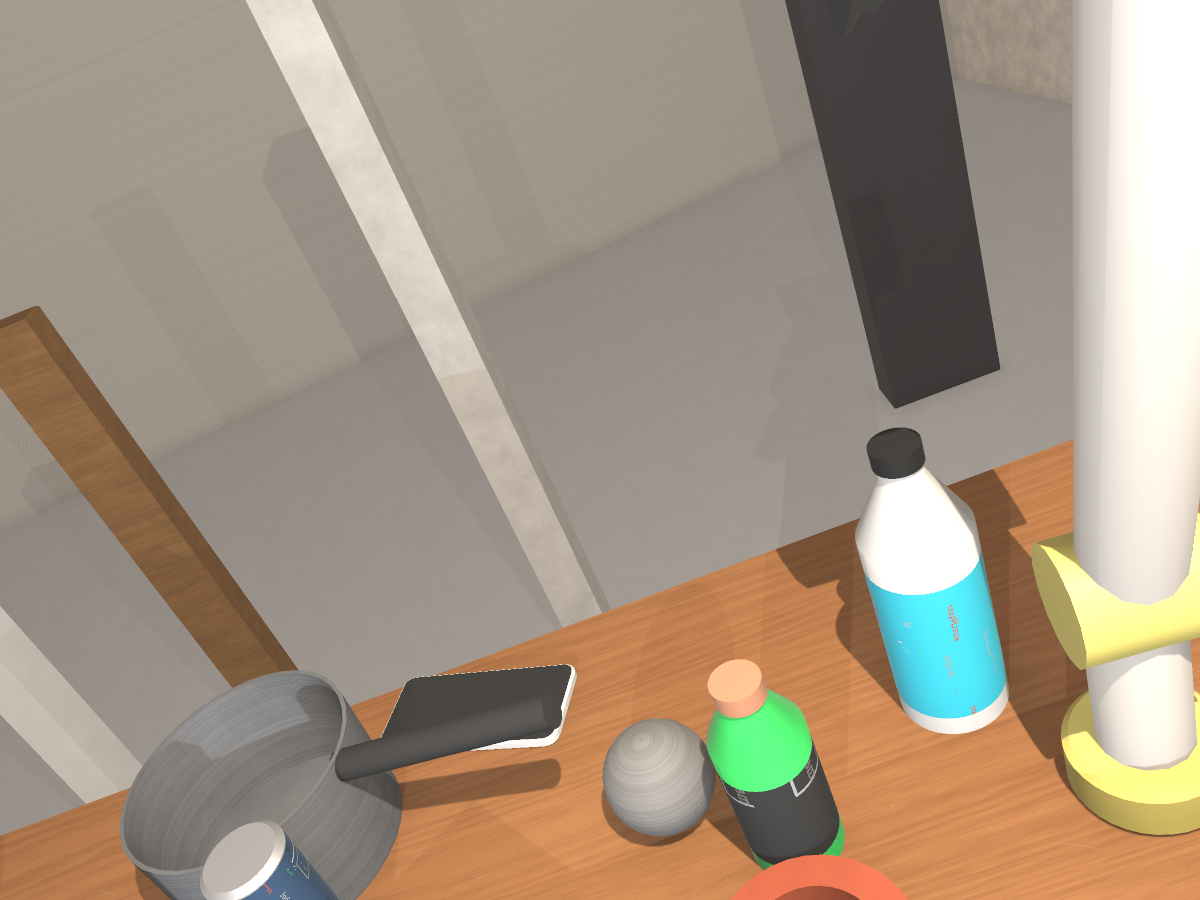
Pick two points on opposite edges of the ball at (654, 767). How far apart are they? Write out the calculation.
Actual size ≈ 7.0 cm
Edges: (637, 722), (679, 832)
Size in pixels = √((679 - 637)² + (832 - 722)²) = 118 px
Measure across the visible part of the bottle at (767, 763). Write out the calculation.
Actual size ≈ 5.5 cm
Edges: (721, 781), (814, 747)
Size in pixels = √((814 - 721)² + (781 - 747)²) = 99 px
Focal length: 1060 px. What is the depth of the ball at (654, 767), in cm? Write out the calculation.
Depth = focal length · actual size / size in pixels = 1060 · 7.0 / 118 = 62.9 cm
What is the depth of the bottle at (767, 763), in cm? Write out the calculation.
Depth = focal length · actual size / size in pixels = 1060 · 5.5 / 99 = 58.9 cm
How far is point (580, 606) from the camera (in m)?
2.10
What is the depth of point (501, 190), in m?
3.80
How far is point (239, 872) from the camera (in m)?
0.60
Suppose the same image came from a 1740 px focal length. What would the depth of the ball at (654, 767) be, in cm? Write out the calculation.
Depth = focal length · actual size / size in pixels = 1740 · 7.0 / 118 = 103.2 cm
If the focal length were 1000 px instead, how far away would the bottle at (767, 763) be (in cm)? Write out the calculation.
Depth = focal length · actual size / size in pixels = 1000 · 5.5 / 99 = 55.6 cm
